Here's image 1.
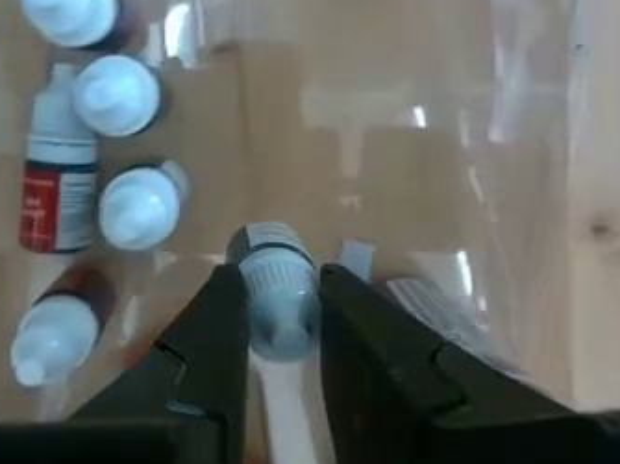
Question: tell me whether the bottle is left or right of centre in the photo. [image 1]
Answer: left

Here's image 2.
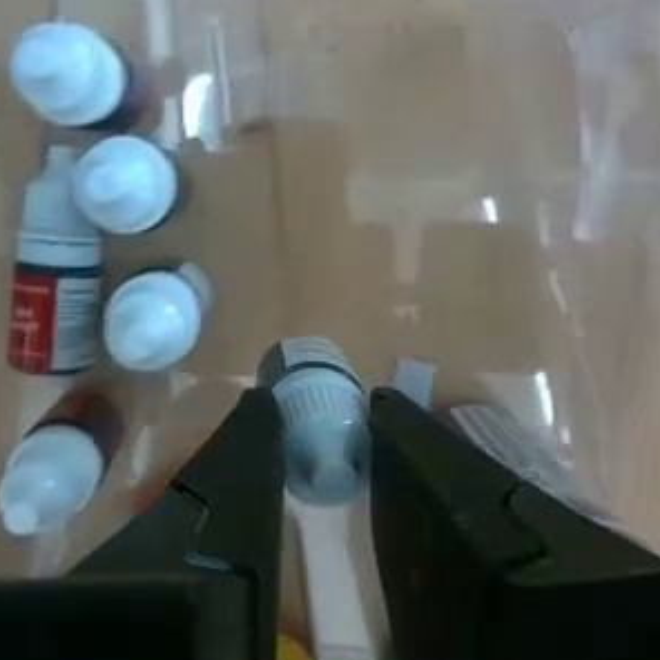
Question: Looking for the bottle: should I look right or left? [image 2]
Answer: left

